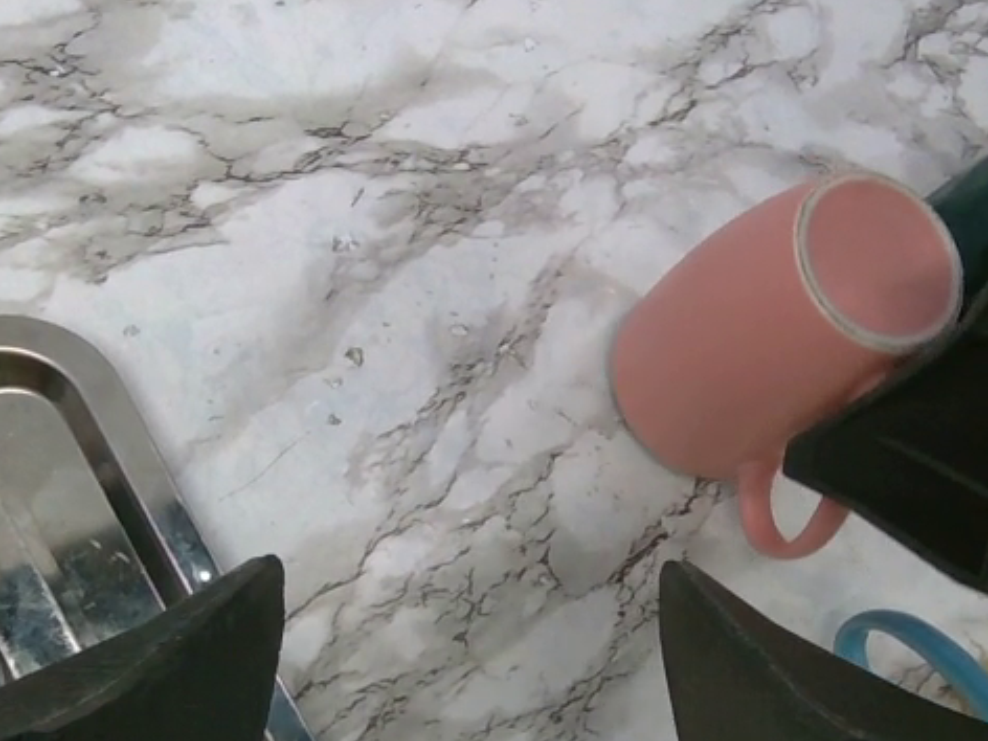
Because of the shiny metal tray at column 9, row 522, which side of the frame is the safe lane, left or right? right
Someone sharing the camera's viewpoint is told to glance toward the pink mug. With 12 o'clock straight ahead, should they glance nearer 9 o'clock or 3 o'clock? 3 o'clock
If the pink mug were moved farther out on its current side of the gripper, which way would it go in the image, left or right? right
